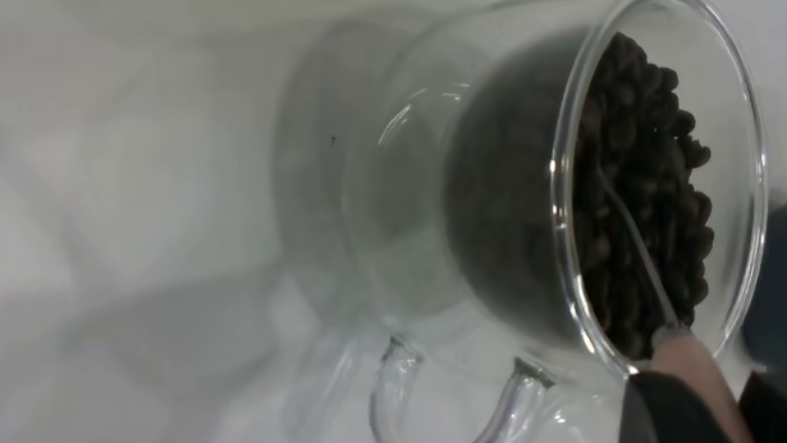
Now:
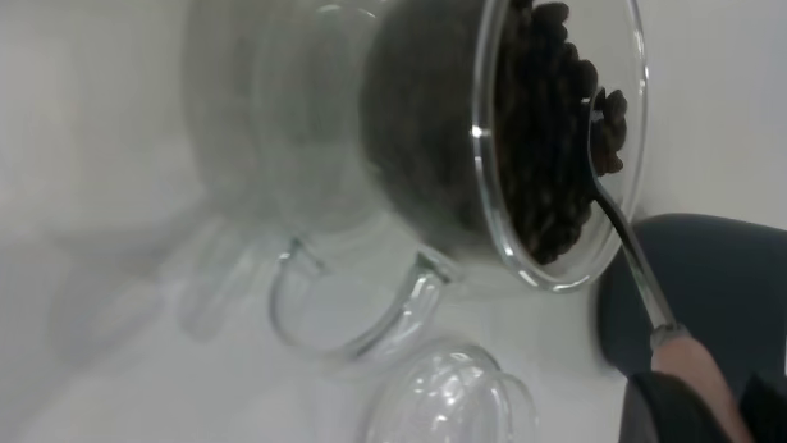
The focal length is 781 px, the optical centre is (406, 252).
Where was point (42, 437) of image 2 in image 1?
out of view
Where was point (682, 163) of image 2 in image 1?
out of view
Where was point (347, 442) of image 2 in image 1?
out of view
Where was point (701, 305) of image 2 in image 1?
out of view
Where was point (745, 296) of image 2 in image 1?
out of view
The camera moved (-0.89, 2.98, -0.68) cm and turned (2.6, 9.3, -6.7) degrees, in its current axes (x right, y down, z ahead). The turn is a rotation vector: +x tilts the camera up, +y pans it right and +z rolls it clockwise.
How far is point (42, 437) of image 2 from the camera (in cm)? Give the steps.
Match in image 1: out of view, so can't triangulate
Depth by eye ≈ 17.4 cm
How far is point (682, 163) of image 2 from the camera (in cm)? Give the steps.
Match in image 1: out of view, so can't triangulate
Depth by eye ≈ 48.2 cm
